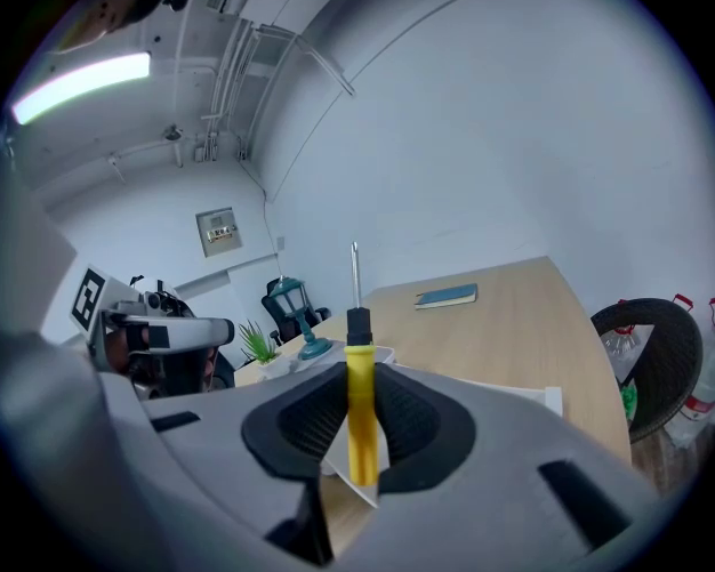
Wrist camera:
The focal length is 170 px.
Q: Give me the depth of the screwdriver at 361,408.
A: 0.10 meters.
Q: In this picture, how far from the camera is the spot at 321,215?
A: 1.40 meters.
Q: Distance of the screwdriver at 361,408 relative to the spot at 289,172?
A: 2.02 meters.
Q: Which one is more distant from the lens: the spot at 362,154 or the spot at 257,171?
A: The spot at 257,171.
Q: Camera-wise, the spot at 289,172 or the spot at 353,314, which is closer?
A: The spot at 353,314.
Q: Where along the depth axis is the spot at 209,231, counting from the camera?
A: 1.67 meters.
